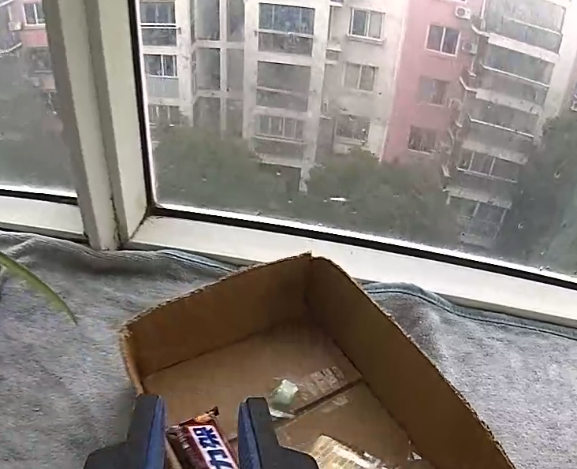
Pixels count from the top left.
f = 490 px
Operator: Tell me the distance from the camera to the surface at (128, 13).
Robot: 34.6 centimeters, roughly.
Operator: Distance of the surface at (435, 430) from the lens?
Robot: Maybe 30.2 centimeters.
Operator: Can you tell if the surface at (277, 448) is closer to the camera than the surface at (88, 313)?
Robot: yep
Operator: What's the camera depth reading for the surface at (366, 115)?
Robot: Roughly 38.7 centimeters from the viewpoint.
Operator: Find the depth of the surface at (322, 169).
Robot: Looks like 42.2 centimeters.
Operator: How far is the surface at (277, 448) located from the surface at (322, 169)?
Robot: I get 34.4 centimeters.
